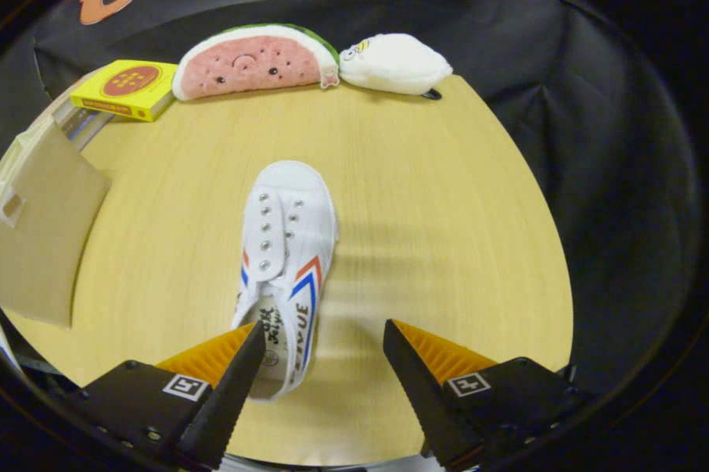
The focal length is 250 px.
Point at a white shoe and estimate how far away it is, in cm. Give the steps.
Location: (292, 224)
Opposite edges: (241, 276), (322, 286)
Size in pixels = √((322 - 241)² + (286 - 276)²) = 82 px
Real size ≈ 6.2 cm
Depth = focal length × real size / size in pixels = 250 × 6.2 / 82 = 18.9 cm
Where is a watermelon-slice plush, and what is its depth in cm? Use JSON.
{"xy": [260, 56], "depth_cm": 31.2}
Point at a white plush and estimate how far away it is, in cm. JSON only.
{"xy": [389, 64], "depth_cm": 31.5}
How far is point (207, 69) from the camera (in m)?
0.313
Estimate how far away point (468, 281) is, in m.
0.219
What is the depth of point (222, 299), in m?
0.201
